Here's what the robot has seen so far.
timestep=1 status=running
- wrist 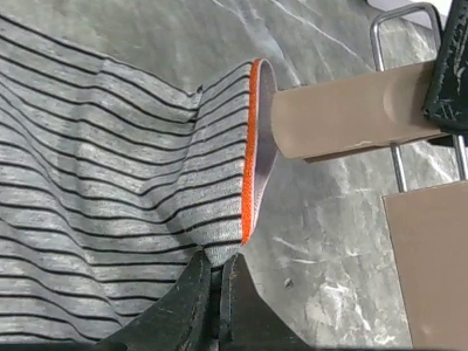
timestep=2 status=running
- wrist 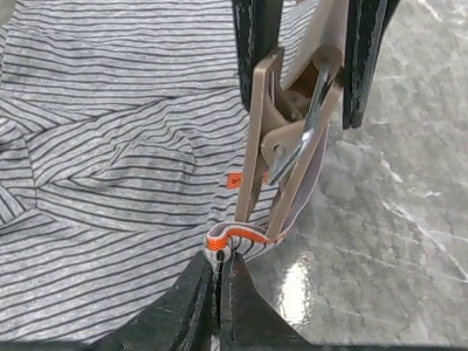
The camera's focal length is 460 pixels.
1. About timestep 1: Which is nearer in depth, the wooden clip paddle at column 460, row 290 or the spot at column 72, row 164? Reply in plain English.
When the wooden clip paddle at column 460, row 290 and the spot at column 72, row 164 are compared by distance to the camera, the closer is the wooden clip paddle at column 460, row 290.
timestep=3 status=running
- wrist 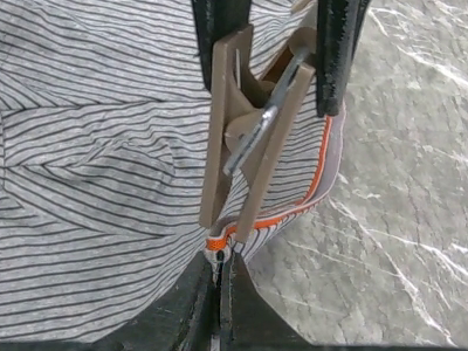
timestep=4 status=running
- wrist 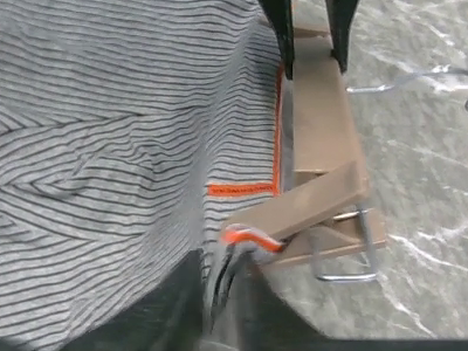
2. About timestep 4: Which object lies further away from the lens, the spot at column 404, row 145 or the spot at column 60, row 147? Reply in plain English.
Between the spot at column 404, row 145 and the spot at column 60, row 147, the greater distance from the camera belongs to the spot at column 404, row 145.
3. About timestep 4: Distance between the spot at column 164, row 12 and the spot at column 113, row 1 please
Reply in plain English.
The distance separating the spot at column 164, row 12 and the spot at column 113, row 1 is roughly 0.040 meters.
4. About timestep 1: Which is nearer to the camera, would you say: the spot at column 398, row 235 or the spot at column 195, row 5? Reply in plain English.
Looking at the spot at column 398, row 235 and the spot at column 195, row 5, the camera sits closer to the spot at column 398, row 235.
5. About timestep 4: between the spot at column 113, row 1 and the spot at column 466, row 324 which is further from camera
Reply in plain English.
Seen from the camera, of the spot at column 113, row 1 and the spot at column 466, row 324 the further one is the spot at column 113, row 1.
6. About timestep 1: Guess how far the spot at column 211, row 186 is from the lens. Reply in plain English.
The image puts the spot at column 211, row 186 at a depth of 0.144 meters.
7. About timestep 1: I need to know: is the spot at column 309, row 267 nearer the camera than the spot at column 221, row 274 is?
no
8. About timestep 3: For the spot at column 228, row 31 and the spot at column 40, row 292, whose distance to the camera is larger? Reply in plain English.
Comparing the spot at column 228, row 31 with the spot at column 40, row 292, the object at greater depth is the spot at column 40, row 292.
